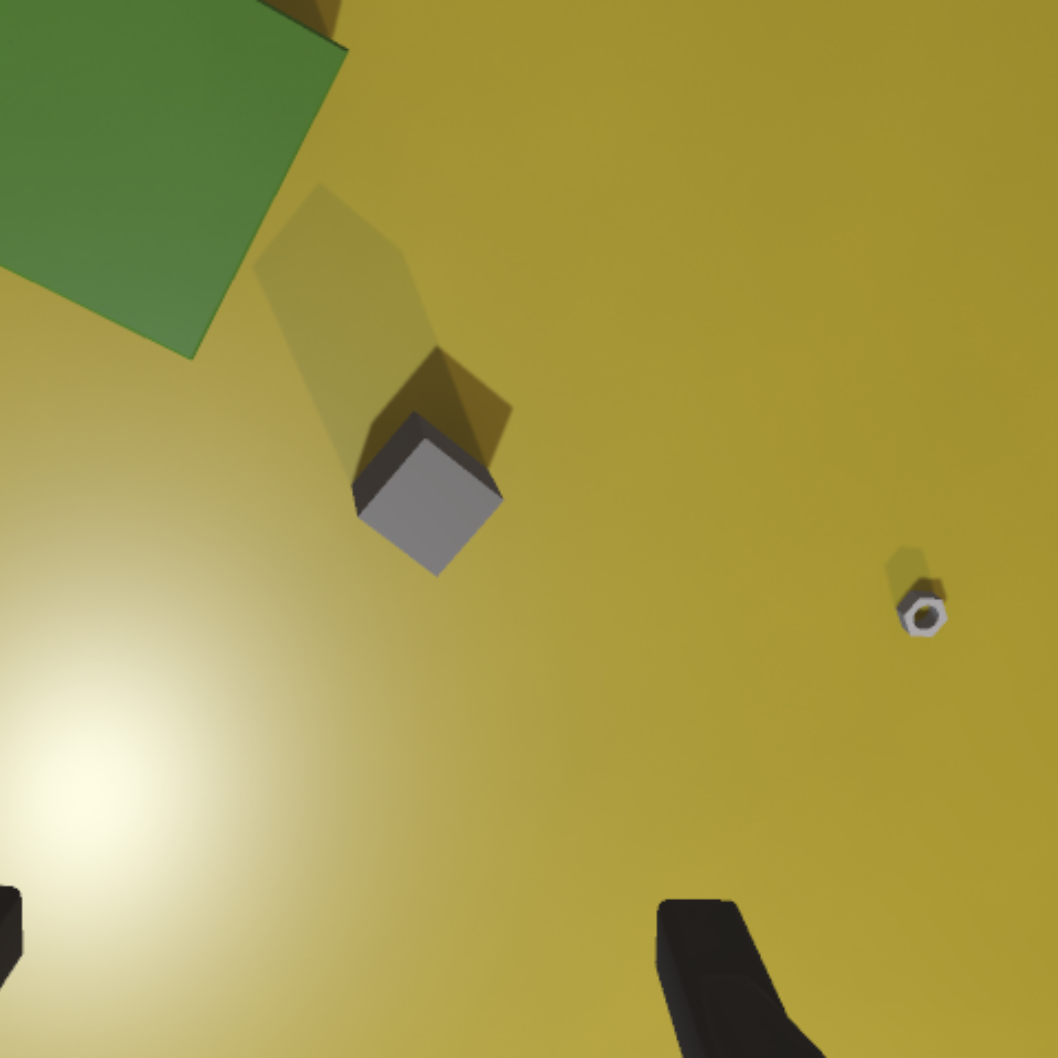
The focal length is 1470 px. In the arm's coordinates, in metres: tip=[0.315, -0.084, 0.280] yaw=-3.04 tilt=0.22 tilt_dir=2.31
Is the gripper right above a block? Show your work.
Block: pixel (109, 146)
Spot straight below the gripper: (290, 416)
Error right in the picture ~ -0.030 m
Error up in the picture ~ 0.061 m
Picture right, in the arm's axes = (cos(yaw), sin(yaw)) = (cos(-3.04), sin(-3.04)) = (-0.995, -0.101)
Picture up, in the arm's axes = (-sin(yaw), cos(yaw)) = (0.101, -0.995)
Move = error right * picture right + error up * picture up = -0.030 * (-0.995, -0.101) + 0.061 * (0.101, -0.995) = (0.036, -0.058) m
Goal = tip + move = (0.315, -0.084) + (0.036, -0.058) = (0.351, -0.142) m
Distance to move = sqrt(0.036**2 + (-0.058)**2) = 0.068 m
Lined up (within 0.02 m)? 0.068 >= 0.02, so no
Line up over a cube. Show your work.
Cube: pixel (426, 494)
Spot straight below the gripper: (290, 416)
Error right in the picture ~ 0.027 m
Error up in the picture ~ -0.012 m
Picture right, in the arm's axes = (cos(yaw), sin(yaw)) = (cos(-3.04), sin(-3.04)) = (-0.995, -0.101)
Picture up, in the arm's axes = (-sin(yaw), cos(yaw)) = (0.101, -0.995)
Move = error right * picture right + error up * picture up = 0.027 * (-0.995, -0.101) + (-0.012) * (0.101, -0.995) = (-0.028, 0.009) m
Goal = tip + move = (0.315, -0.084) + (-0.028, 0.009) = (0.287, -0.075) m
Distance to move = sqrt((-0.028)**2 + 0.009**2) = 0.029 m
Lined up to begin with (within 0.02 m)? 0.029 >= 0.02, so no
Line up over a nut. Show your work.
Nut: pixel (929, 622)
Spot straight below the gripper: (290, 416)
Error right in the picture ~ 0.150 m
Error up in the picture ~ -0.053 m
Picture right, in the arm's axes = (cos(yaw), sin(yaw)) = (cos(-3.04), sin(-3.04)) = (-0.995, -0.101)
Picture up, in the arm's axes = (-sin(yaw), cos(yaw)) = (0.101, -0.995)
Move = error right * picture right + error up * picture up = 0.150 * (-0.995, -0.101) + (-0.053) * (0.101, -0.995) = (-0.155, 0.038) m
Goal = tip + move = (0.315, -0.084) + (-0.155, 0.038) = (0.160, -0.046) m
Distance to move = sqrt((-0.155)**2 + 0.038**2) = 0.160 m
Lined up to begin with (within 0.02 m)? 0.160 >= 0.02, so no
